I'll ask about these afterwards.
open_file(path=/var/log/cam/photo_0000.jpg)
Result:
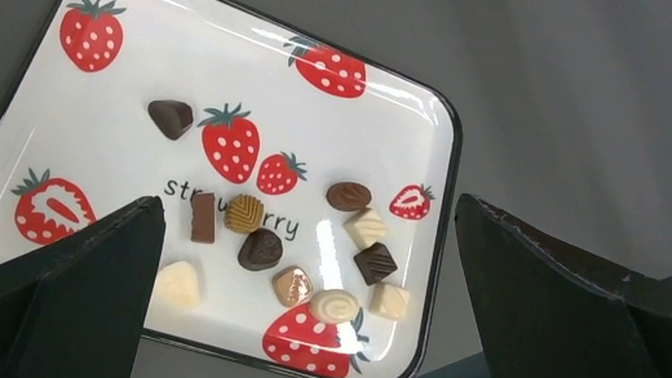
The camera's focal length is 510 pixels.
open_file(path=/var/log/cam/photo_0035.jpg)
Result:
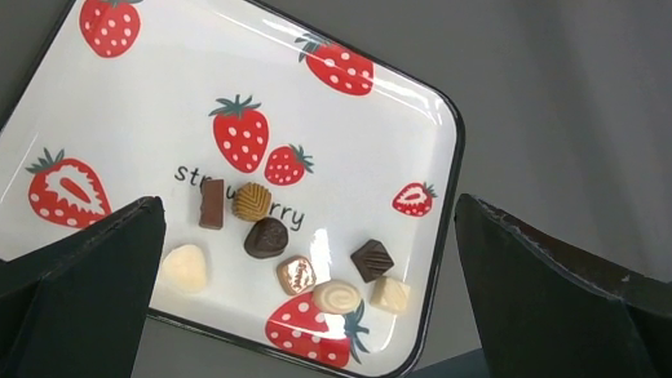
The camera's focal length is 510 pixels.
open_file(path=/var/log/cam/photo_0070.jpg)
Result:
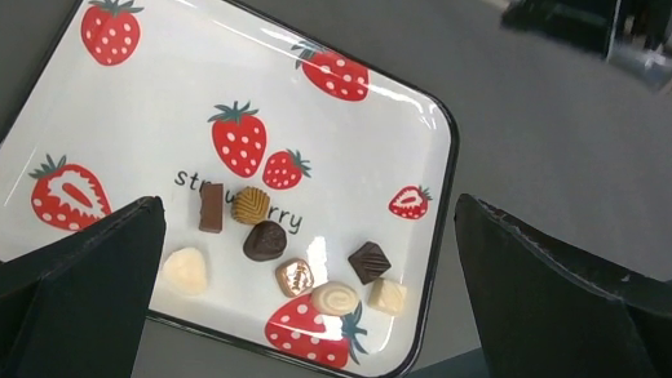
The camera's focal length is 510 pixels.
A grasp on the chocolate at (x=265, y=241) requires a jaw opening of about 0.031 metres.
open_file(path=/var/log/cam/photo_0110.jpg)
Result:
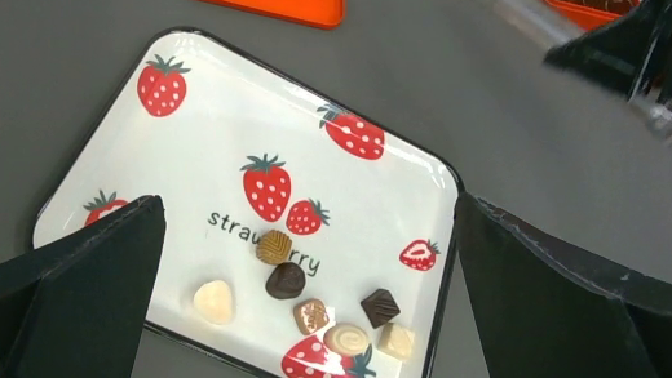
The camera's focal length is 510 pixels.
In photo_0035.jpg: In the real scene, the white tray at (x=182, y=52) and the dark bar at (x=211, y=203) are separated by 0.127 metres, point to point.
